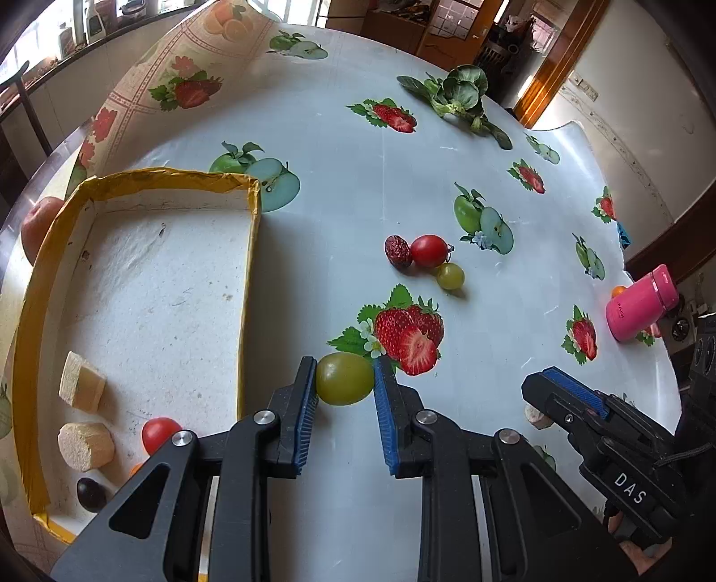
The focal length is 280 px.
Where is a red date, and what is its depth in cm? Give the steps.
Location: (398, 251)
Endpoints: (393, 235), (402, 269)
Size in pixels = √((402 - 393)² + (269 - 235)²) = 35 px
Real size ≈ 3.0 cm
Distance = focal length × real size / size in pixels = 280 × 3.0 / 35 = 24.0 cm
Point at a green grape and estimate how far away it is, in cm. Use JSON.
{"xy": [344, 378], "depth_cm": 10.7}
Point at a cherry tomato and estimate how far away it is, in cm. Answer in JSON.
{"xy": [159, 434], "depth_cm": 11.7}
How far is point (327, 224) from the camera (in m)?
0.231
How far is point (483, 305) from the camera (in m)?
0.235
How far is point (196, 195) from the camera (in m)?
0.199
